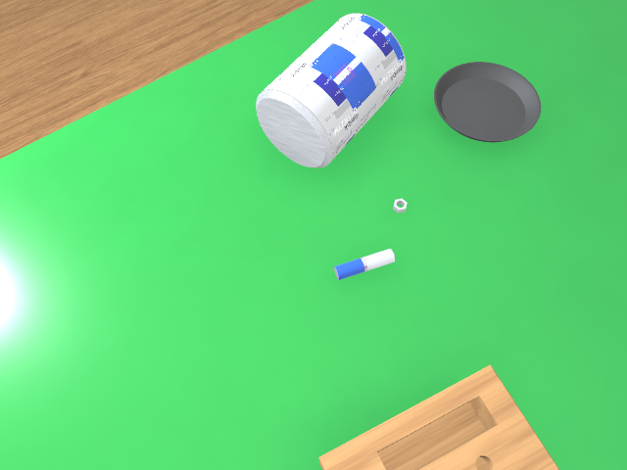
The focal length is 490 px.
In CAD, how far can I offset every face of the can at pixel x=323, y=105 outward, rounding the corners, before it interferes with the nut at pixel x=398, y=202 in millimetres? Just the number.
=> 57
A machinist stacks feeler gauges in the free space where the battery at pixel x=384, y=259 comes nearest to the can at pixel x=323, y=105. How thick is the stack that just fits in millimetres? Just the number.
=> 78
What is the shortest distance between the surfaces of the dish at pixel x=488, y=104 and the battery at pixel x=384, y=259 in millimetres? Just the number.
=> 121
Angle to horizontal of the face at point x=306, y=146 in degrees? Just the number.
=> 90
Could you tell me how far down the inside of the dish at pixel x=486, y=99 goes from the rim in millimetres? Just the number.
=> 10
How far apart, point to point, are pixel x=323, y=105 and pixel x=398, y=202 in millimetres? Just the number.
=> 96
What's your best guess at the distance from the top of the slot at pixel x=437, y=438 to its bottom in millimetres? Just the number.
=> 21
